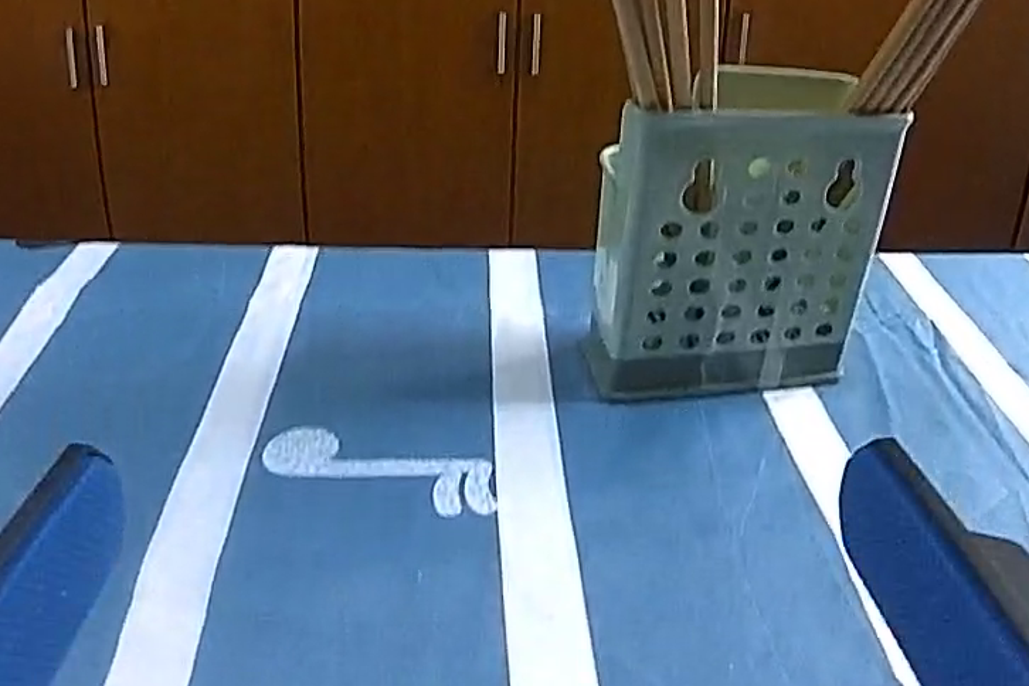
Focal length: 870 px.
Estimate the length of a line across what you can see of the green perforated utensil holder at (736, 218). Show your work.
Real size ≈ 15.5 cm
Edges: (736, 390), (761, 69)
Size in pixels = √((761 − 736)² + (390 − 69)²) = 322 px
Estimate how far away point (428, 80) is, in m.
1.500
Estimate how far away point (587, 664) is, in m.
0.260
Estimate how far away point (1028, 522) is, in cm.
30.8
